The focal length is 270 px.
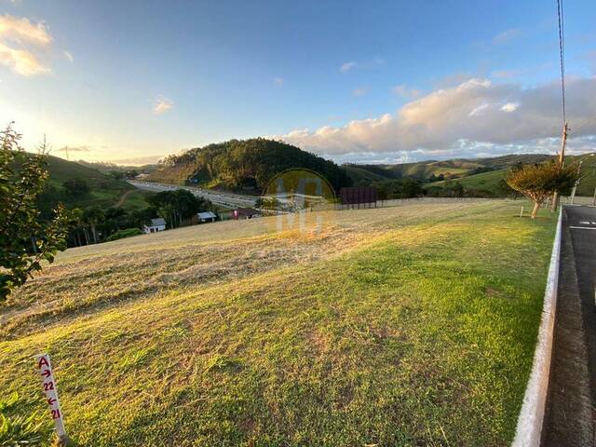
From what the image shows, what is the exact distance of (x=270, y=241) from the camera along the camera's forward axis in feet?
39.5

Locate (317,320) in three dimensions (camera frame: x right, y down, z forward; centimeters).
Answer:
(30, 154, 420)

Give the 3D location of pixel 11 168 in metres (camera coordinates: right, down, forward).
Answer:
(-2.99, -0.58, 2.77)

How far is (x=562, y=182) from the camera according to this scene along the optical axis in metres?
15.1

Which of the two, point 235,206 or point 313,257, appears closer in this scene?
point 313,257

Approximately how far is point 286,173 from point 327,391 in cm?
1480

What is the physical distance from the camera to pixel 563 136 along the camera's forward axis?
21.7 meters

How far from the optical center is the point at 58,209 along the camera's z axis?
10.3 feet

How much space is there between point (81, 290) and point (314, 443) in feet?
20.8

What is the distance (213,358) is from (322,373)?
134 centimetres

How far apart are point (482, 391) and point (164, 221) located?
2550 inches

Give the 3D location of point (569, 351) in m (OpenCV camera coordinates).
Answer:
(3.86, 1.82, 3.77)

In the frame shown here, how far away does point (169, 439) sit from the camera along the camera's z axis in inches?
87.4

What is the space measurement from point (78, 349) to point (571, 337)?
7.12 meters

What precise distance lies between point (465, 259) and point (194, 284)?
739 cm

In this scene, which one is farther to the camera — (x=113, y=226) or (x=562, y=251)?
(x=113, y=226)

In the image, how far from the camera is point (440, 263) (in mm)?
7133

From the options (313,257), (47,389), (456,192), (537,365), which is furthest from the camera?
(456,192)

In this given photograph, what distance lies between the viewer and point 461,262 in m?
7.28

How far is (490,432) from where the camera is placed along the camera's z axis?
2354 millimetres

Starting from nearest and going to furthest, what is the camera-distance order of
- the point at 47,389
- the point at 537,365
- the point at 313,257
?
the point at 47,389 → the point at 537,365 → the point at 313,257

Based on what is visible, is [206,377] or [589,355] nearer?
[206,377]

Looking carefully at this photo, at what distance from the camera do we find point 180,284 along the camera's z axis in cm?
637
